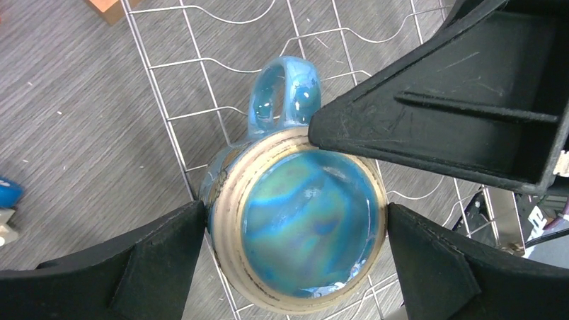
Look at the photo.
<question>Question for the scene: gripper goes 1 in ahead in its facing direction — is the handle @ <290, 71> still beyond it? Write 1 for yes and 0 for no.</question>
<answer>1</answer>
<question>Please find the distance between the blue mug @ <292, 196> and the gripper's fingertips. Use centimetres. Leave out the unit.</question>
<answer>2.3</answer>
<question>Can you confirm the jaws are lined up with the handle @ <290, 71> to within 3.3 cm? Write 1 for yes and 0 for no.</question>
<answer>0</answer>
